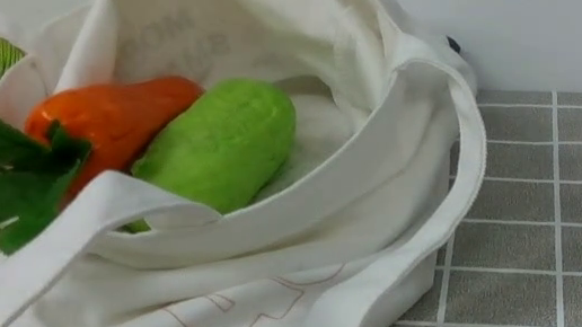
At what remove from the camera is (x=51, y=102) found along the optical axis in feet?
1.394

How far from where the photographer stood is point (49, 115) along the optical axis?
1.371 feet

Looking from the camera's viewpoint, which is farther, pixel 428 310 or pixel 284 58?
pixel 284 58

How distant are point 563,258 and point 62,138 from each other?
8.31 inches

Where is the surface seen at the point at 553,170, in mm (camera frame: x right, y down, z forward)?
(130, 3, 498)

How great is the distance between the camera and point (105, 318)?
1.267 ft

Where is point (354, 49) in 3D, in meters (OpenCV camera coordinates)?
(0.029, -0.052, 0.471)

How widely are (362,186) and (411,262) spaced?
42mm

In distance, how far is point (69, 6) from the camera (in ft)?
1.959

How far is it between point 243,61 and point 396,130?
0.137m

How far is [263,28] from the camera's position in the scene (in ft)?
1.642

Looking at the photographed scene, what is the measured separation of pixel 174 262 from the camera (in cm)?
38.8

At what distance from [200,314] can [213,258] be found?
2.1 centimetres

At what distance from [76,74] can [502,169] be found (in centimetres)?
20.5

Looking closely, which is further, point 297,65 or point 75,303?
point 297,65

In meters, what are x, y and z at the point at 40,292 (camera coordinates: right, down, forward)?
(-0.073, 0.038, 0.311)

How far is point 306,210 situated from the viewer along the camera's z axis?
15.17 inches

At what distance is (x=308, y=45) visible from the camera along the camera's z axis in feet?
1.626

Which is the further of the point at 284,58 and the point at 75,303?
the point at 284,58

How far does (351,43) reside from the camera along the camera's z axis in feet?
1.548

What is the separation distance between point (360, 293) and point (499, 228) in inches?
4.40
